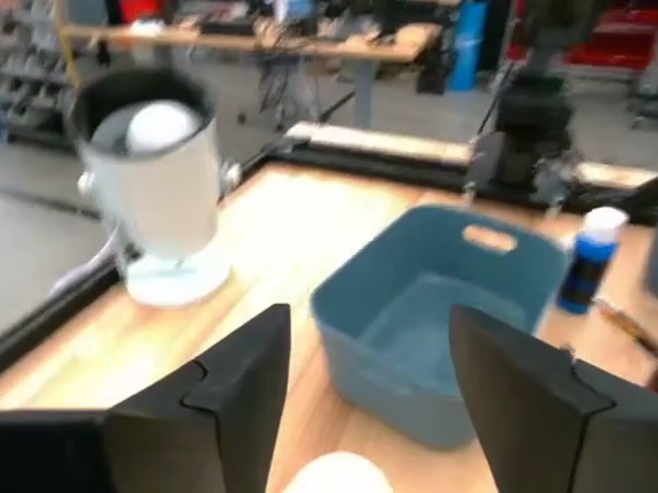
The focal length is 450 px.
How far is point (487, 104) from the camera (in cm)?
362.2
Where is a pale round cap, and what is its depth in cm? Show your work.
Pixel: (166, 122)
Edges: (128, 141), (190, 110)
Size in the image = √((190 − 128)² + (141 − 110)²) = 69 px
True size ≈ 5.5 cm
Depth = focal length × true size ÷ size in the image = 450 × 5.5 ÷ 69 = 35.9 cm
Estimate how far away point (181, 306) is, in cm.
42.4
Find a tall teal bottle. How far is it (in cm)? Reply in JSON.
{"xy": [470, 39], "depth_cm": 346.7}
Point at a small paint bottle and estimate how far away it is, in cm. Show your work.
Pixel: (595, 245)
Edges: (567, 310), (611, 208)
Size in the image = √((611 − 567)² + (310 − 208)²) = 111 px
True size ≈ 10.1 cm
Depth = focal length × true size ÷ size in the image = 450 × 10.1 ÷ 111 = 40.9 cm
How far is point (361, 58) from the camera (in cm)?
182.0
